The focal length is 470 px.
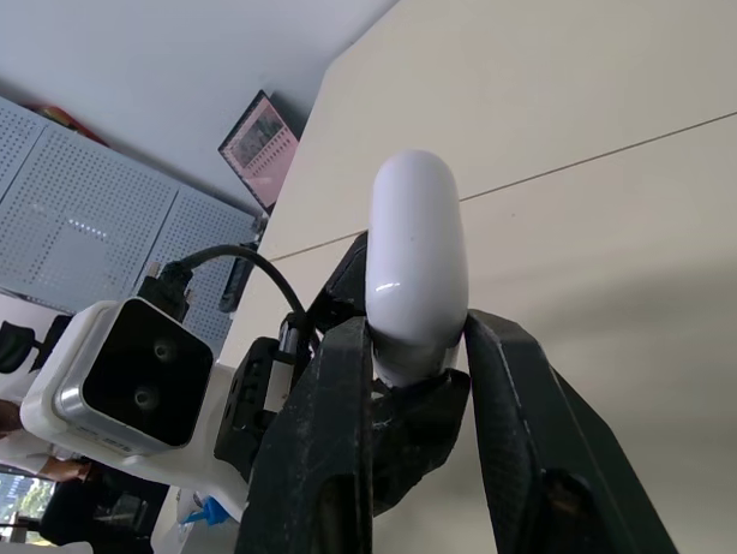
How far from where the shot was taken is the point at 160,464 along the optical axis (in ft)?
0.521

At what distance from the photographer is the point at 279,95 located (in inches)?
39.45

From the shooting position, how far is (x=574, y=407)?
0.066 metres

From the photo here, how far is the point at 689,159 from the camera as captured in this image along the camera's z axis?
0.221 m

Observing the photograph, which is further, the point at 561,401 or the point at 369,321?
the point at 369,321

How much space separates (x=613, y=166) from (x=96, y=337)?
26.1cm

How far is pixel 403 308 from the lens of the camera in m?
0.087

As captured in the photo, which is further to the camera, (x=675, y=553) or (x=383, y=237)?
(x=383, y=237)

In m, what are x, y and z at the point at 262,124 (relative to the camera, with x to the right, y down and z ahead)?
(-0.237, -0.338, 1.043)

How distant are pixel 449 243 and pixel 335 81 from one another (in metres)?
0.800

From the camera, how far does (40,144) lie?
1275mm

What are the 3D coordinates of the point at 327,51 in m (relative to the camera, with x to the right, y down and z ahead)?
(-0.076, -0.410, 0.852)

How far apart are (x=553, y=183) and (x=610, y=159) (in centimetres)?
3.7

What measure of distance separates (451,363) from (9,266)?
59.17 inches

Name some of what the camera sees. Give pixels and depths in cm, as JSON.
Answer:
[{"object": "case", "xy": [414, 256], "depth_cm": 8.9}]

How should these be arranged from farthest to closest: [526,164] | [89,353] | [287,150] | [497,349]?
[287,150] → [526,164] → [89,353] → [497,349]

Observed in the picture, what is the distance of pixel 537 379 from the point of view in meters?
0.069

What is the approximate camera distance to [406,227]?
3.67 inches
